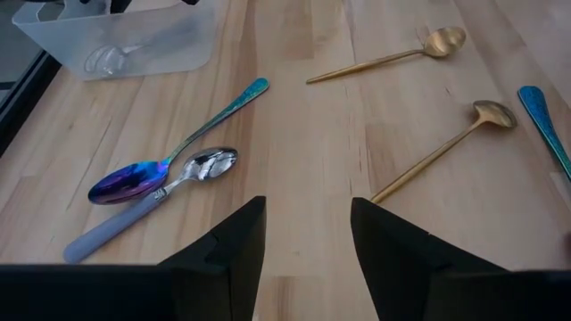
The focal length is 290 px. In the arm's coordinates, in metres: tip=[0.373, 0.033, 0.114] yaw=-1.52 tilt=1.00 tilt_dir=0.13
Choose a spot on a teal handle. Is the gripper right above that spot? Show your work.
Teal handle: pixel (259, 87)
Spot straight below the gripper: (323, 290)
Gap right in the picture ~ -0.056 m
Gap up in the picture ~ 0.207 m
Picture right, in the arm's axes = (cos(yaw), sin(yaw)) = (cos(-1.52), sin(-1.52)) = (0.051, -0.999)
Picture up, in the arm's axes = (-sin(yaw), cos(yaw)) = (0.999, 0.051)
Move = gap right * picture right + gap up * picture up = -0.056 * (0.051, -0.999) + 0.207 * (0.999, 0.051) = (0.204, 0.067) m
Target = tip + move = (0.373, 0.033) + (0.204, 0.067) = (0.577, 0.100) m
Length of the move = sqrt(0.204**2 + 0.067**2) = 0.215 m
Lined up (within 0.02 m)? 0.215 >= 0.02, so no
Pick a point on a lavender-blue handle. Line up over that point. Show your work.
Lavender-blue handle: pixel (86, 244)
Spot straight below the gripper: (323, 290)
Gap right in the picture ~ -0.193 m
Gap up in the picture ~ 0.038 m
Picture right, in the arm's axes = (cos(yaw), sin(yaw)) = (cos(-1.52), sin(-1.52)) = (0.051, -0.999)
Picture up, in the arm's axes = (-sin(yaw), cos(yaw)) = (0.999, 0.051)
Move = gap right * picture right + gap up * picture up = -0.193 * (0.051, -0.999) + 0.038 * (0.999, 0.051) = (0.028, 0.195) m
Target = tip + move = (0.373, 0.033) + (0.028, 0.195) = (0.401, 0.228) m
Length of the move = sqrt(0.028**2 + 0.195**2) = 0.197 m
Lined up already (within 0.02 m)? 0.197 >= 0.02, so no
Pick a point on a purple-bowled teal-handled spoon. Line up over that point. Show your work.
Purple-bowled teal-handled spoon: pixel (134, 181)
Spot straight below the gripper: (323, 290)
Gap right in the picture ~ -0.158 m
Gap up in the picture ~ 0.087 m
Picture right, in the arm's axes = (cos(yaw), sin(yaw)) = (cos(-1.52), sin(-1.52)) = (0.051, -0.999)
Picture up, in the arm's axes = (-sin(yaw), cos(yaw)) = (0.999, 0.051)
Move = gap right * picture right + gap up * picture up = -0.158 * (0.051, -0.999) + 0.087 * (0.999, 0.051) = (0.079, 0.162) m
Target = tip + move = (0.373, 0.033) + (0.079, 0.162) = (0.452, 0.195) m
Length of the move = sqrt(0.079**2 + 0.162**2) = 0.180 m
Lined up already (within 0.02 m)? 0.180 >= 0.02, so no
